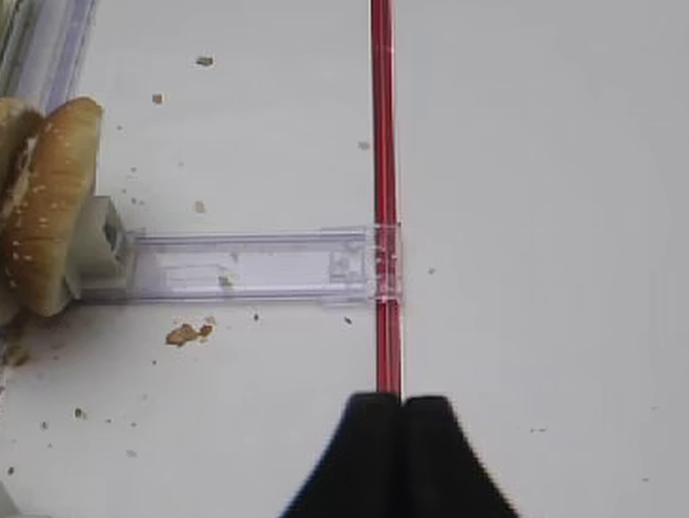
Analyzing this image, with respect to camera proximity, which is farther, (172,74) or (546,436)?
(172,74)

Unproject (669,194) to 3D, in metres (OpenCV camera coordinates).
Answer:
(0.151, -0.030, 0.418)

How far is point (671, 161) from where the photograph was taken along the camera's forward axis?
43.0 centimetres

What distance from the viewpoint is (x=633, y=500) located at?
0.339 metres

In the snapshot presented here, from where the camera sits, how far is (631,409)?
1.176 feet

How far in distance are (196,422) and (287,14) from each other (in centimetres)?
23.8

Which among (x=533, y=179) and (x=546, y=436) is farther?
(x=533, y=179)

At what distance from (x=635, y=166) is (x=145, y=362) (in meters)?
0.239

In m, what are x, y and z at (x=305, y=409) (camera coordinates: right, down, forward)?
(-0.015, 0.059, 0.365)

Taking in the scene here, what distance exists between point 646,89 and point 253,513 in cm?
28.2

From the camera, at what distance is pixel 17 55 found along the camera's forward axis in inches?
18.64

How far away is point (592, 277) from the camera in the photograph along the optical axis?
39.3 centimetres

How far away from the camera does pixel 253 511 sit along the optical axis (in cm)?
34.4

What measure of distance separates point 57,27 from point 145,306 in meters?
0.185

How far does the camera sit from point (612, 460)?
13.68 inches

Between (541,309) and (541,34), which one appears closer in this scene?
(541,309)

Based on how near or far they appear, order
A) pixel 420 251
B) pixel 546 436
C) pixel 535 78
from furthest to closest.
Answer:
pixel 535 78 → pixel 420 251 → pixel 546 436

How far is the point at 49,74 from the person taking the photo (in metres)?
0.470

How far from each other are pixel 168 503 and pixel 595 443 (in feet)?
0.528

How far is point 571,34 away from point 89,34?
25.5 centimetres

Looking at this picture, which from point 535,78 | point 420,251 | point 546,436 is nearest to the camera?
point 546,436

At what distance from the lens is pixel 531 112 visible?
1.472ft

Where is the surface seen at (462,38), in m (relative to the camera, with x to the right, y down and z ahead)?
(0.063, -0.117, 0.481)
